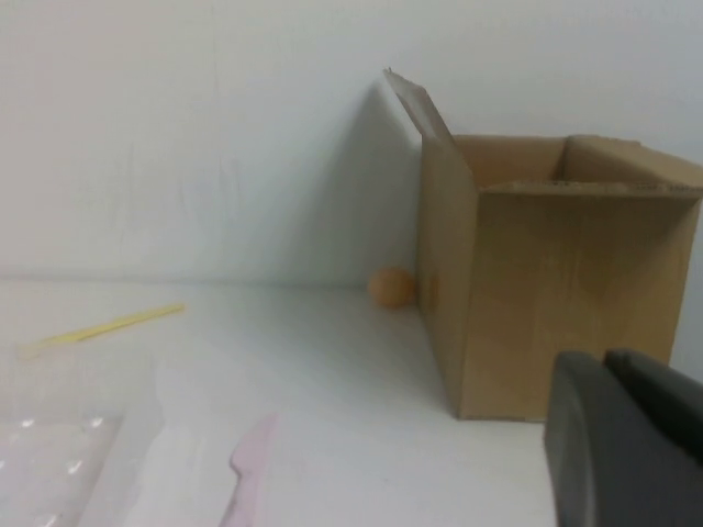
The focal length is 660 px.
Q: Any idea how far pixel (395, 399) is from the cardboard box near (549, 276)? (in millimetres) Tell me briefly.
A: Straight-line distance, pixel (395, 399) to the cardboard box near (549, 276): 164 mm.
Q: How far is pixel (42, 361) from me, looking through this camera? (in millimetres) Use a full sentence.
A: The range from the camera to pixel (42, 361) is 586 mm.
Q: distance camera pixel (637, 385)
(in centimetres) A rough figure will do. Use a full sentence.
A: From where the picture was taken, pixel (637, 385) is about 10 cm away.
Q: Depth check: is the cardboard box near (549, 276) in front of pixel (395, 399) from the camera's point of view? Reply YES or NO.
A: YES
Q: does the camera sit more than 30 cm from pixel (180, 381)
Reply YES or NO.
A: YES
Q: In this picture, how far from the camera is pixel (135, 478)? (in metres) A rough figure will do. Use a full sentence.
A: Pixel (135, 478) is at a depth of 0.44 m.
